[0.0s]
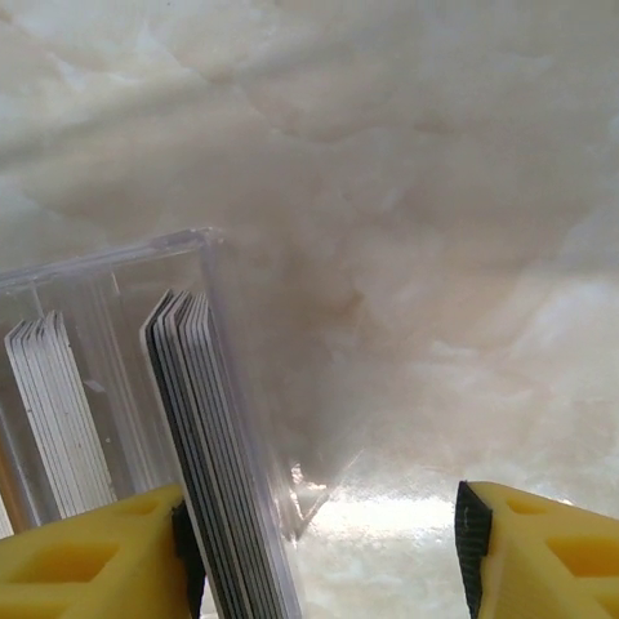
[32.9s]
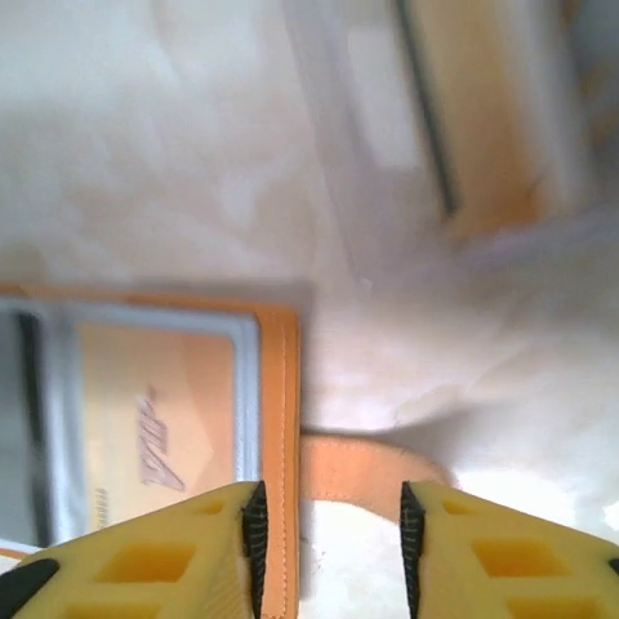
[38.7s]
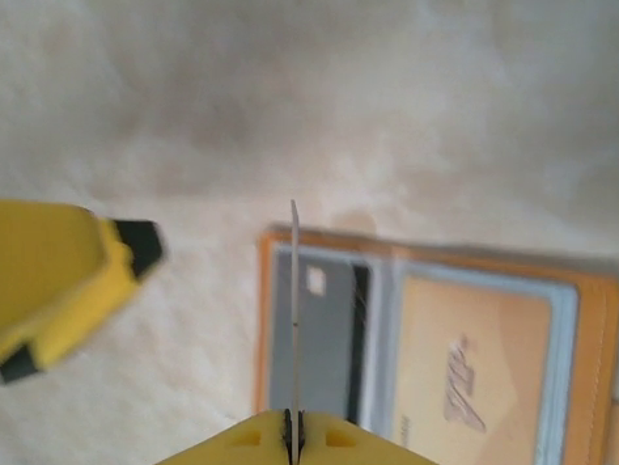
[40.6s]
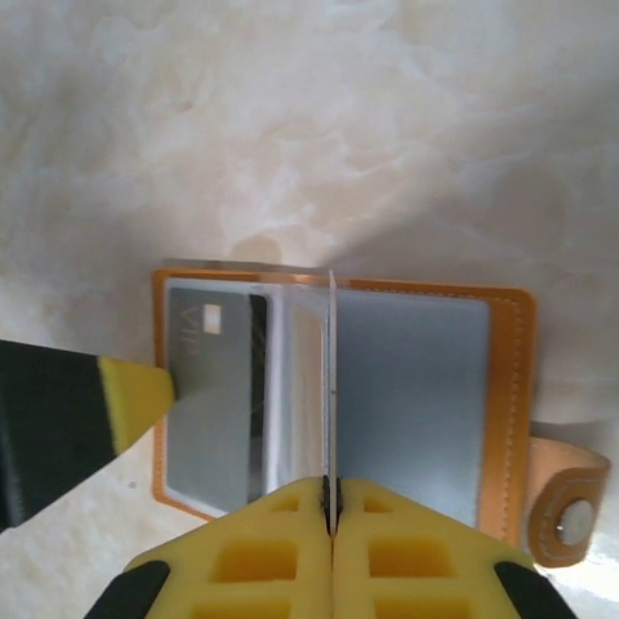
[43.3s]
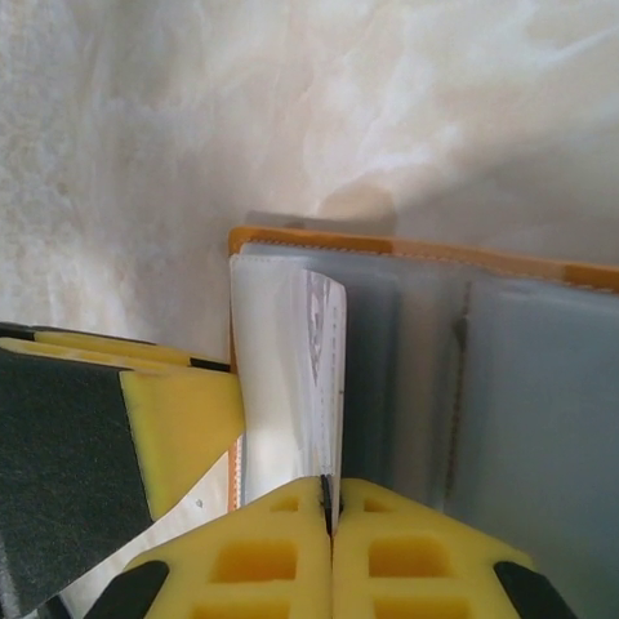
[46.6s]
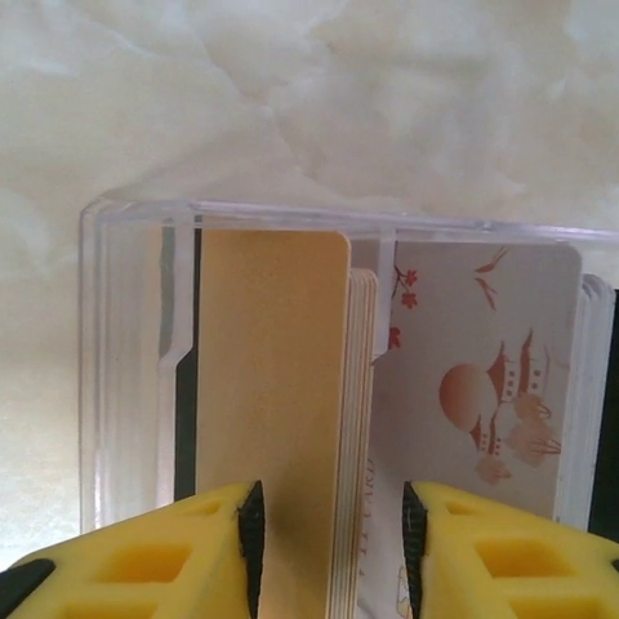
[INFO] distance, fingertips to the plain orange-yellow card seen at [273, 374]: 27 millimetres
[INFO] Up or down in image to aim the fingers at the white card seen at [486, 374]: up
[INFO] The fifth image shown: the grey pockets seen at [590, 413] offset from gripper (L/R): 43 millimetres right
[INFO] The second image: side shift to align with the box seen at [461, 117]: 33 millimetres right
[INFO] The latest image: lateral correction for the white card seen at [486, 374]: right
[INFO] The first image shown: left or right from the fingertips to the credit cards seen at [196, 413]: left
